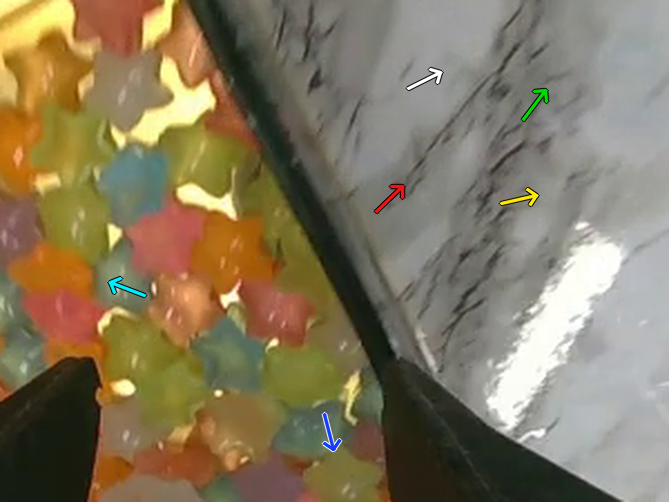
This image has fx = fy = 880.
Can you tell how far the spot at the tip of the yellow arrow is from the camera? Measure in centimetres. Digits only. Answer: 21.9
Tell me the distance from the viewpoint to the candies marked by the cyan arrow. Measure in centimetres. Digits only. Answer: 22.0
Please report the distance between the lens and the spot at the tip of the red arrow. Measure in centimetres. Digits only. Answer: 22.0
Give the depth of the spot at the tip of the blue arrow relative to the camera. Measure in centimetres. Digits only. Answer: 22.8
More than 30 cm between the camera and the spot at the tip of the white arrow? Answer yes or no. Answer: No.
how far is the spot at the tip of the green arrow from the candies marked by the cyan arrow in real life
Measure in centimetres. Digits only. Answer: 11.7
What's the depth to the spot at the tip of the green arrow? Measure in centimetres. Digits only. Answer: 21.2
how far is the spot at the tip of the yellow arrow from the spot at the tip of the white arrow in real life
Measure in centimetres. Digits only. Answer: 3.8
